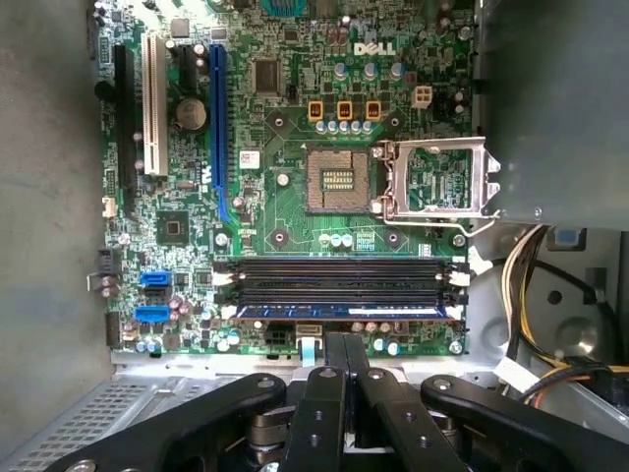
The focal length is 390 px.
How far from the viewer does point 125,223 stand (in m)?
0.261

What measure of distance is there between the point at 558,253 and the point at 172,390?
275 mm

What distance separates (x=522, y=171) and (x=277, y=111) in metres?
0.150

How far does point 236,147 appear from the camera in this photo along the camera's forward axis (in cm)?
25.4

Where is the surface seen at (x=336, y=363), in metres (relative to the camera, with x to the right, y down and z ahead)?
(0.008, 0.043, 0.137)

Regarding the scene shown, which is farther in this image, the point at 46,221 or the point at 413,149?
the point at 413,149

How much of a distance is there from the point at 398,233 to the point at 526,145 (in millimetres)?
91

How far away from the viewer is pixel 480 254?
0.863ft

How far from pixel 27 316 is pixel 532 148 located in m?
0.273

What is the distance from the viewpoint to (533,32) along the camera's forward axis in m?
0.192

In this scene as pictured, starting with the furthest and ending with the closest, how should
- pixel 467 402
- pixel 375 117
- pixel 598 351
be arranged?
pixel 598 351 → pixel 375 117 → pixel 467 402

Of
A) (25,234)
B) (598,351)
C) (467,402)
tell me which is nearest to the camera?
(467,402)

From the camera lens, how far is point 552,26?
0.573 feet

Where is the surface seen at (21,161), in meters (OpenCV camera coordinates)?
(-0.151, -0.040, 0.197)

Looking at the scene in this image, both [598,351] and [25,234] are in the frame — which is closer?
[25,234]

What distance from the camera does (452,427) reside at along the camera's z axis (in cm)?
10.4

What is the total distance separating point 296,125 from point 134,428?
204 mm

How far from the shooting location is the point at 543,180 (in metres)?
0.181

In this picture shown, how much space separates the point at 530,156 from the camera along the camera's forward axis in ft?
0.636

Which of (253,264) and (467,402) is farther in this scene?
(253,264)

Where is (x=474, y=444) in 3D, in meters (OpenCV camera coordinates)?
(0.041, 0.053, 0.100)

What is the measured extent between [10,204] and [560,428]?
239 mm

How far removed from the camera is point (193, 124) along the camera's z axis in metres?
0.250
